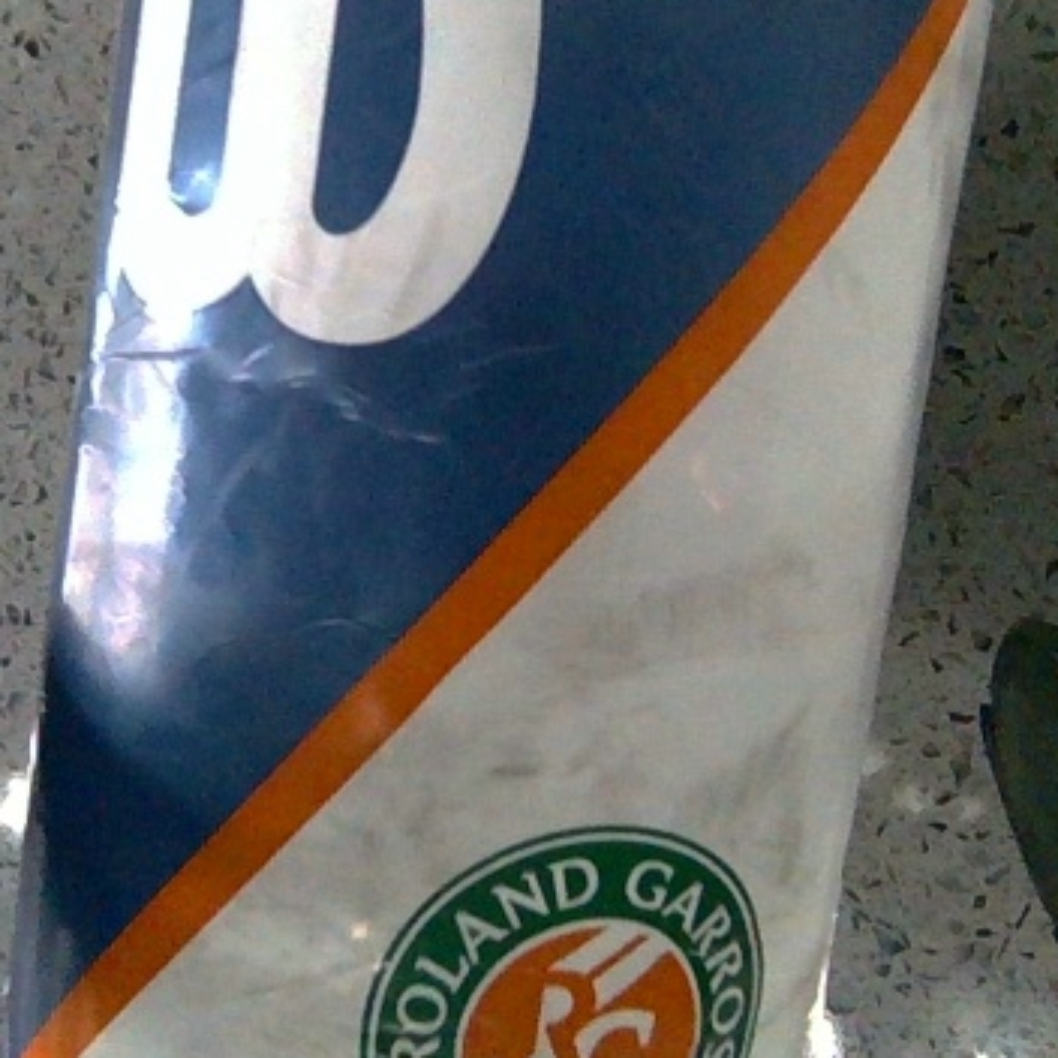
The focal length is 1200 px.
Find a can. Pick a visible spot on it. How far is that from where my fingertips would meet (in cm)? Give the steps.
Where the fingertips would meet: pixel (469, 648), depth ~ 10.0 cm
Can: pixel (527, 368), depth ~ 7.1 cm
Ahead = object depth - fingertip depth = 7.1 - 10.0 = -2.9 cm
Right of the fingertips ~ 0.1 cm
Down from the fingertips ~ -2.3 cm
Total distance = sqrt(ahead**2 + right**2 + down**2) = sqrt((-2.9)**2 + 0.1**2 + (-2.3)**2) = 3.7 cm
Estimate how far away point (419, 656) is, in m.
0.073
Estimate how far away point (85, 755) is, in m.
0.082
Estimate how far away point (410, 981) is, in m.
0.075
